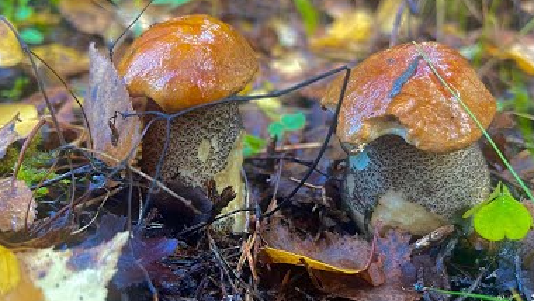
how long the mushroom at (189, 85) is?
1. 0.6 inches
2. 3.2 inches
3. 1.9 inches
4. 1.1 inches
2
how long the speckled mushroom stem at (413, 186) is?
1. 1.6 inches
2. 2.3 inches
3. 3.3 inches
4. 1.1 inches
2
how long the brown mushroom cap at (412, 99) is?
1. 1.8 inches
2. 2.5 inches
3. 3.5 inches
2
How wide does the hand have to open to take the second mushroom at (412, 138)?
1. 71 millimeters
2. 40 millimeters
1
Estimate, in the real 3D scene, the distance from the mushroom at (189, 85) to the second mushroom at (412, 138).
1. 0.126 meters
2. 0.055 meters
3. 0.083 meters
3
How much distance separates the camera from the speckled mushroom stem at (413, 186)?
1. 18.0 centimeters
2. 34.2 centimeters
2
